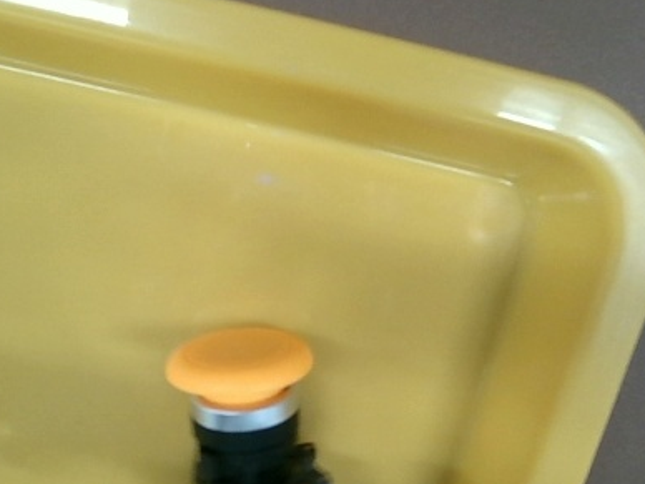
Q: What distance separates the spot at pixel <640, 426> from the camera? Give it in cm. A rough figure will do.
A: About 20 cm.
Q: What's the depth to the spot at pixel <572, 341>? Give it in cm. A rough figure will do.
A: About 17 cm.
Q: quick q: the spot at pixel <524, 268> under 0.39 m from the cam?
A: Yes.
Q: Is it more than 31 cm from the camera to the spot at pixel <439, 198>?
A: No.
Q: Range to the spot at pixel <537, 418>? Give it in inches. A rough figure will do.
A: About 7 in.
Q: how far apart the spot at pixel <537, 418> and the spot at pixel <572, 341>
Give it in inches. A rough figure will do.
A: About 1 in.
